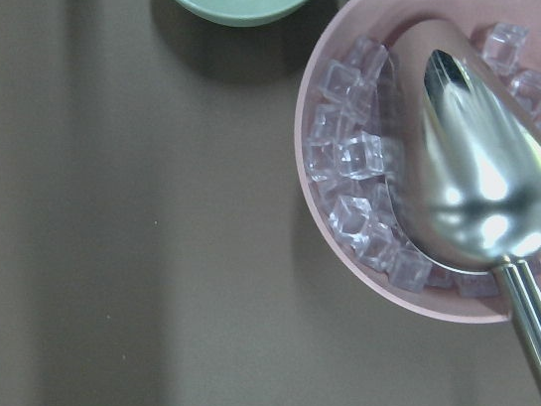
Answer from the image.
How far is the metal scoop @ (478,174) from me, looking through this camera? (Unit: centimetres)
about 24.4 cm
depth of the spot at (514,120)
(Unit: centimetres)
about 25.3 cm
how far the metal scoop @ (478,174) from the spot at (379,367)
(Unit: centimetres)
about 17.1 cm
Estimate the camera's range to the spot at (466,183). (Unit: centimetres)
about 24.6 cm
